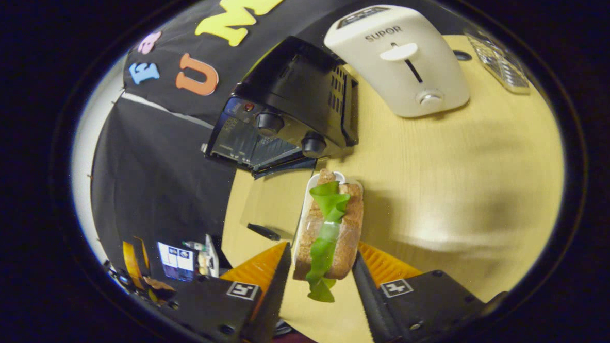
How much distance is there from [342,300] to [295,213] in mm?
197

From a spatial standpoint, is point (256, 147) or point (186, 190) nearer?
point (256, 147)

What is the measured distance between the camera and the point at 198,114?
0.79 m

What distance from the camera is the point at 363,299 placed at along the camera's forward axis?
6.6cm

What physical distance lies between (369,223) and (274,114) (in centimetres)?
18.7

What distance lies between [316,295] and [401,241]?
4.43 inches

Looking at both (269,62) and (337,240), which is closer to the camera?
(337,240)

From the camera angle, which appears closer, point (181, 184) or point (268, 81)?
point (268, 81)

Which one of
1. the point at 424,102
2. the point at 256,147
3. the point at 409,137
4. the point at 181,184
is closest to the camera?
the point at 424,102

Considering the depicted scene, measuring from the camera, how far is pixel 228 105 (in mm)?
160

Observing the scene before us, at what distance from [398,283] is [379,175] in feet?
0.56

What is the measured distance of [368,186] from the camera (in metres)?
0.21

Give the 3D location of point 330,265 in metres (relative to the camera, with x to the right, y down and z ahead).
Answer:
(0.017, 0.073, 0.096)

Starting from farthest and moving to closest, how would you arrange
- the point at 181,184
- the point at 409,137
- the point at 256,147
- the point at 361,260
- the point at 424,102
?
the point at 181,184, the point at 256,147, the point at 409,137, the point at 424,102, the point at 361,260

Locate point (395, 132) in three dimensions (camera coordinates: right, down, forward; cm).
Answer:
(12.8, -6.5, 20.6)

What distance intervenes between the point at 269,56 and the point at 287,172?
0.28m

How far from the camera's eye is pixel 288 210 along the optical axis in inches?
12.92

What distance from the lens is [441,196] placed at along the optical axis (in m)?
0.13

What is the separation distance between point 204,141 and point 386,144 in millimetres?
1116

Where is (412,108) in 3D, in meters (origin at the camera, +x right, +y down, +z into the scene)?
(0.136, -0.094, 0.165)

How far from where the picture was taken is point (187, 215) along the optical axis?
3.738 ft

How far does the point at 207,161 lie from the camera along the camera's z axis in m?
1.15

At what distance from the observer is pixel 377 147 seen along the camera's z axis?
0.22m
